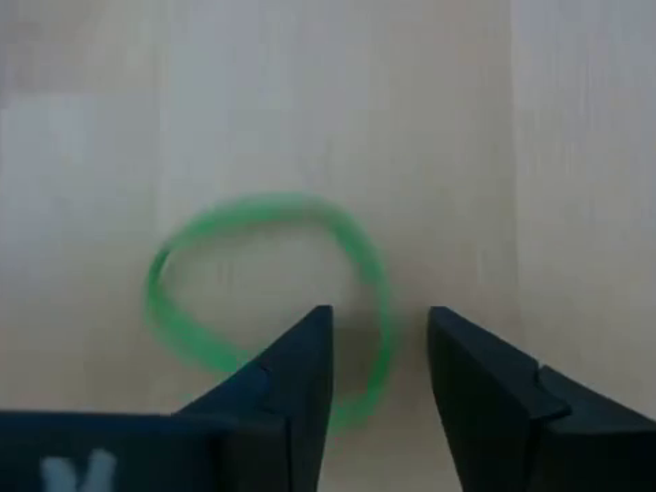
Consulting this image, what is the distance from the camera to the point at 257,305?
11.2cm

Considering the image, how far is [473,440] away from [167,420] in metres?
0.062

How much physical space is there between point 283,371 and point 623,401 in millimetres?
83

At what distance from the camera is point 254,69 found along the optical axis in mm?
119

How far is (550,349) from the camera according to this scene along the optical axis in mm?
104

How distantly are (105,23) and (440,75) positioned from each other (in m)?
0.095

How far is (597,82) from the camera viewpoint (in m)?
0.110

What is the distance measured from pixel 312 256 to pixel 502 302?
4.8 centimetres

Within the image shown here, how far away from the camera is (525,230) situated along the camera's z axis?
0.108m

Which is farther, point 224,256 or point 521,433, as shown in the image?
point 224,256

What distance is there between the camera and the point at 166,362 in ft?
0.370

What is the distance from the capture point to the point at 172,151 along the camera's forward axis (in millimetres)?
119

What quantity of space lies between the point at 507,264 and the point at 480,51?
55 millimetres

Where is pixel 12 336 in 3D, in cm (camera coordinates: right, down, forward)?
(-8.5, 2.4, 11.8)

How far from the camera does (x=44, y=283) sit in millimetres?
118

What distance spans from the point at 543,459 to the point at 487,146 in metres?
0.076

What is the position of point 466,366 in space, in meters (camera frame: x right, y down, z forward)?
(0.025, 0.022, 0.081)

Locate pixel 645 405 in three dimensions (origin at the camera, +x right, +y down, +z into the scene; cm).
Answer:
(7.3, 3.7, 10.1)

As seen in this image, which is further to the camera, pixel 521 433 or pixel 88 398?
pixel 88 398

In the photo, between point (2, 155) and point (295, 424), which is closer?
point (295, 424)

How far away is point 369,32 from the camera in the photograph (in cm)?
11.7
